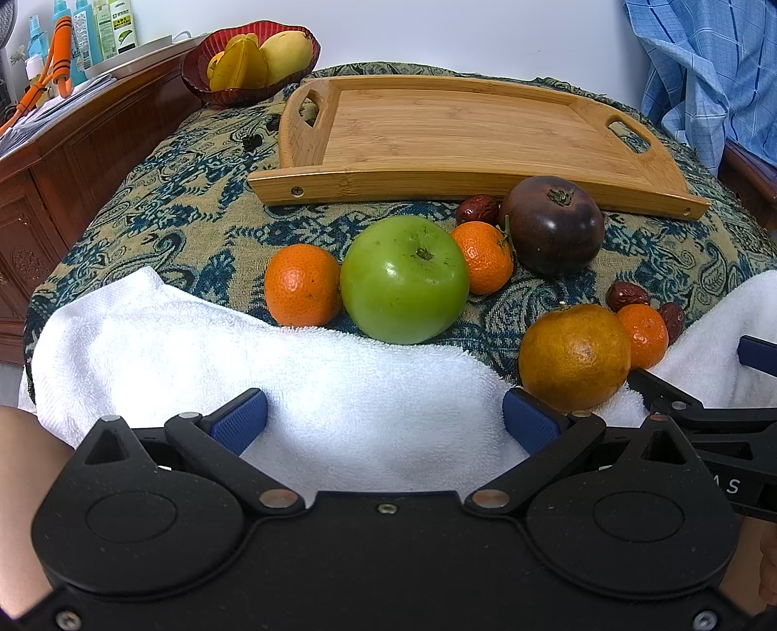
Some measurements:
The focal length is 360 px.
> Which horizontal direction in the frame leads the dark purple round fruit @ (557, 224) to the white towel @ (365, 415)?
left
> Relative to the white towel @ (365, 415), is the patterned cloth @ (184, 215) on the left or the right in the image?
left
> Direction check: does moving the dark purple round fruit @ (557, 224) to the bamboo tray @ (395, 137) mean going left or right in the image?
left
